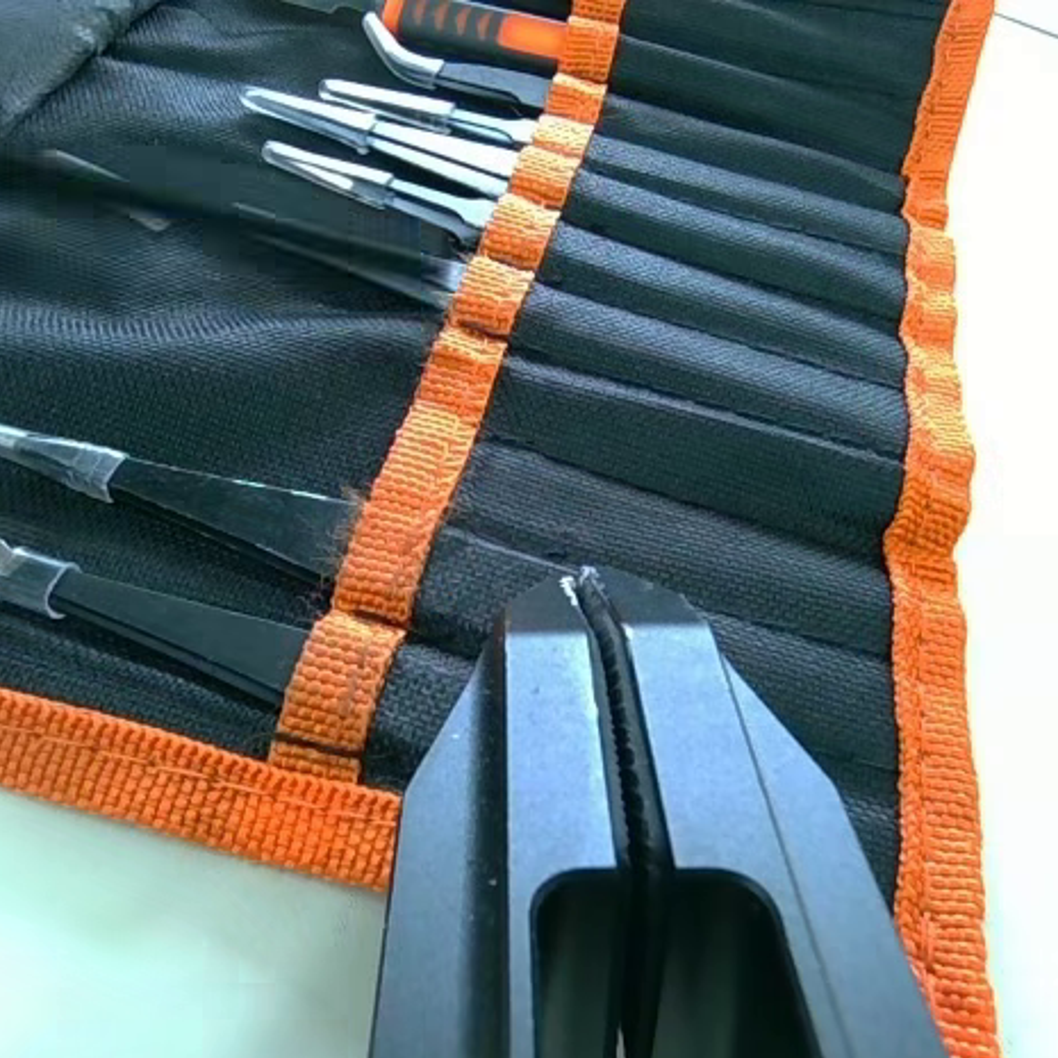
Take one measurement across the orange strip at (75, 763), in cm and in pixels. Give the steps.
True size ≈ 1.0 cm
Opposite edges: (64, 804), (90, 712)
Apparent size = √((90 - 64)² + (804 - 712)²) = 96 px
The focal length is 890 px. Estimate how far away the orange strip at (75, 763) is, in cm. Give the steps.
Distance = focal length × true size / apparent size = 890 × 1.0 / 96 = 9.3 cm
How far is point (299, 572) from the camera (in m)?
0.111
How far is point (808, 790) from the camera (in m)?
0.065
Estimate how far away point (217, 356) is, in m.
0.125
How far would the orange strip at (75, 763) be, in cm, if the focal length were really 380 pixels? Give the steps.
Distance = focal length × true size / apparent size = 380 × 1.0 / 96 = 4.0 cm
